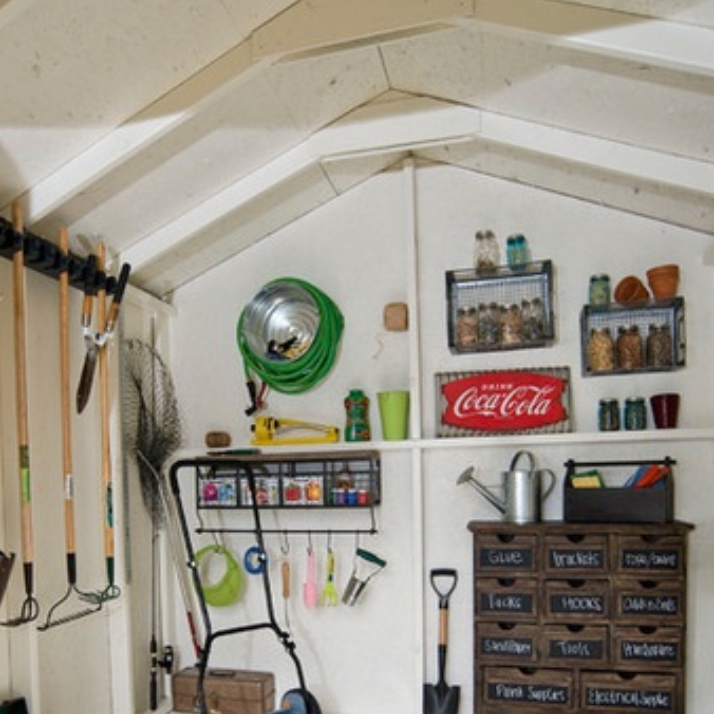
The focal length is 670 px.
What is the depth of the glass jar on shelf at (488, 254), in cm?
312.1
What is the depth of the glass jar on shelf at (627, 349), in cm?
291.8
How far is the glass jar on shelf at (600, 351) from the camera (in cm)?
294.9
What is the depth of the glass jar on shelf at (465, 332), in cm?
311.3
